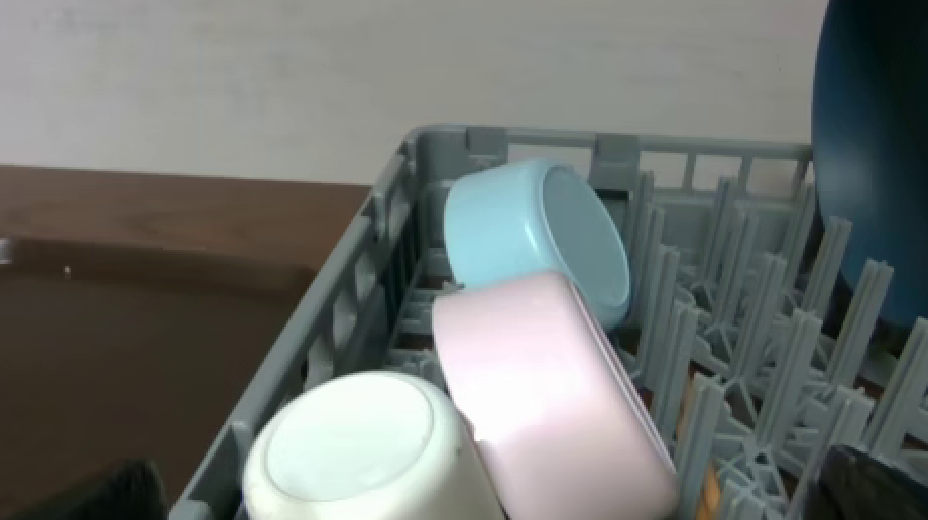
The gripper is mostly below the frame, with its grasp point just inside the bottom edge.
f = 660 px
sideways offset of the light blue bowl at (529, 224) from fingertips: Right 1.0 inches
axial distance tip to the light blue bowl at (529, 224): 8.9 inches
